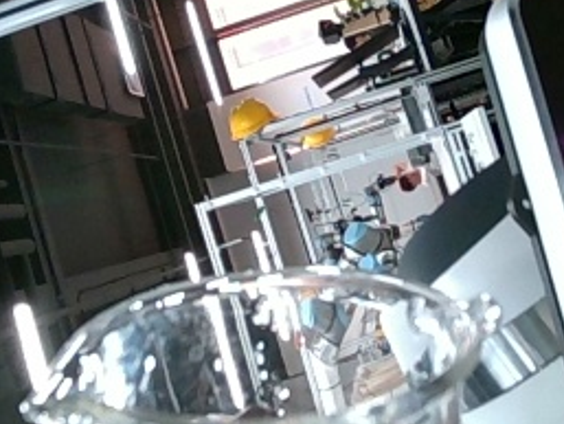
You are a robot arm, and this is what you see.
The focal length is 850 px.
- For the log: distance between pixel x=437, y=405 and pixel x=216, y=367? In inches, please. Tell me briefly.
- The distance is about 1.8 in.
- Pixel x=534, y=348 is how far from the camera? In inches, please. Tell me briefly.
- The camera is 9.3 in from pixel x=534, y=348.
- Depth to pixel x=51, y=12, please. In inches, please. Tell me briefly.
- Around 53.5 in.
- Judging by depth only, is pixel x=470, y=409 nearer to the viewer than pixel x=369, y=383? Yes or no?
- No.
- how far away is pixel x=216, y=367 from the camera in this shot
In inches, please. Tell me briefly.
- Pixel x=216, y=367 sits about 5.6 in away.
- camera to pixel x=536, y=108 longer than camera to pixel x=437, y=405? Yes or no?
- Yes.
